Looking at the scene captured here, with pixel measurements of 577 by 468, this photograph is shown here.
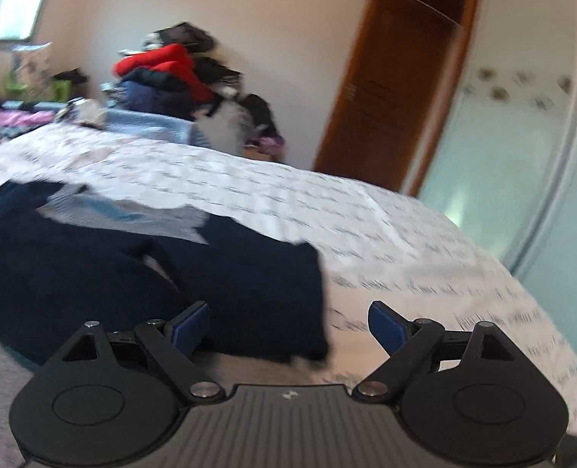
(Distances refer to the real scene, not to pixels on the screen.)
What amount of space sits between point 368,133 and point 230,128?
4.177ft

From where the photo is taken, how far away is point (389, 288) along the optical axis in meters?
0.325

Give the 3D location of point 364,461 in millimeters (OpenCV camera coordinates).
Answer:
(13, 38, 35)

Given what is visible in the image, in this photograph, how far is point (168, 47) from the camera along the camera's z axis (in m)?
1.396

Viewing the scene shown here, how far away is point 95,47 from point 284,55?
180.1cm

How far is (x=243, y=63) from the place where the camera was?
6.797 feet

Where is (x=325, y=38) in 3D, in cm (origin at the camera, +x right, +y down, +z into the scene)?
(31.6, -167.1, 202.3)

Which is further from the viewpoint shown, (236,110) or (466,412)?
(236,110)

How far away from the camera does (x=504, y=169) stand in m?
0.895

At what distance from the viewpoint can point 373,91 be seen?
2231 mm

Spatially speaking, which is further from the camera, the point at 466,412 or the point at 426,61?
the point at 426,61

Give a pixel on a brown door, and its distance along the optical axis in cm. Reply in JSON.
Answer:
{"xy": [392, 90], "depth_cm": 224.0}

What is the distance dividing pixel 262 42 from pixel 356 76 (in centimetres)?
85.6

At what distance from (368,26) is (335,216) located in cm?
237.6

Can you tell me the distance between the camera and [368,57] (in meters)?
2.079

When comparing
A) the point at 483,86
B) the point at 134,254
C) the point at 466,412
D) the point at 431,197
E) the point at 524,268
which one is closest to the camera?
the point at 466,412

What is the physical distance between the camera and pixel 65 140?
480 millimetres

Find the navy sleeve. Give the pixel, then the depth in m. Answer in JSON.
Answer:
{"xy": [232, 281], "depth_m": 0.250}

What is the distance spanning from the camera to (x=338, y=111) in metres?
2.300
